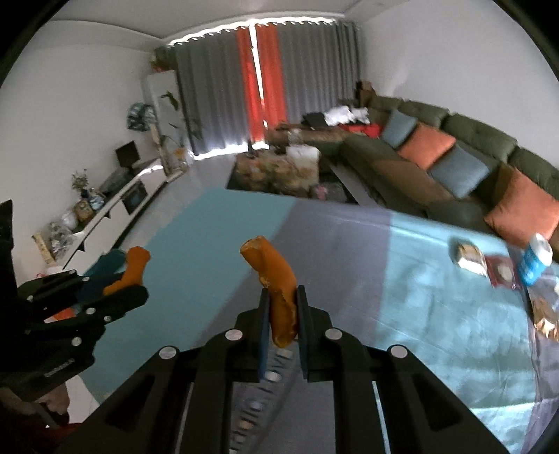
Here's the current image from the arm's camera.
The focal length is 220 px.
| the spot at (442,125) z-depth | 1.287 metres. |
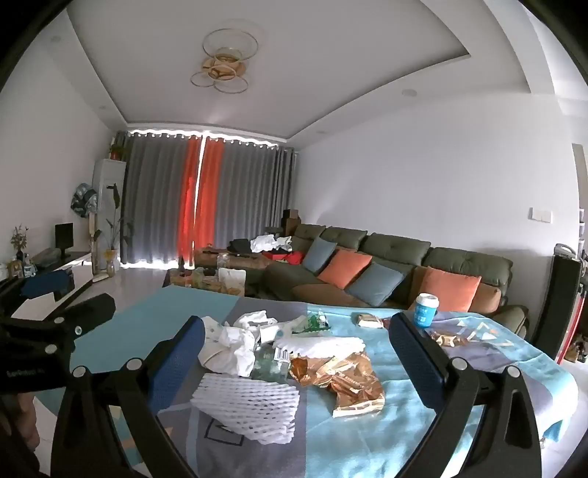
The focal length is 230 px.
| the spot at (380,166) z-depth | 2.358 metres. |
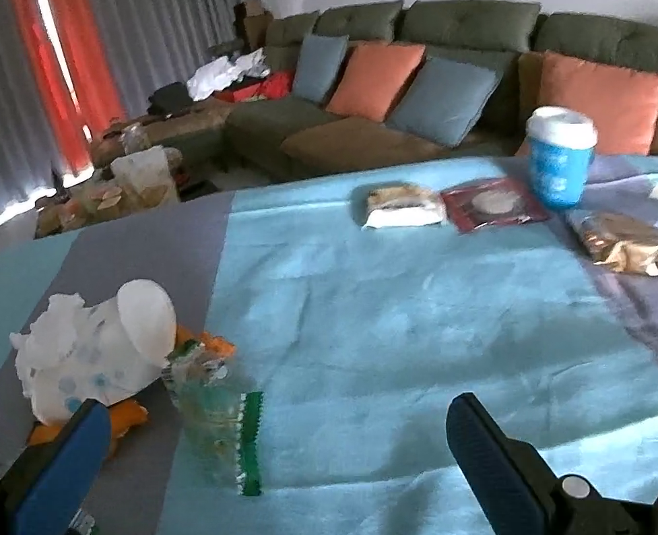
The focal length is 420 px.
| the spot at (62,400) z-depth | 0.169 metres. |
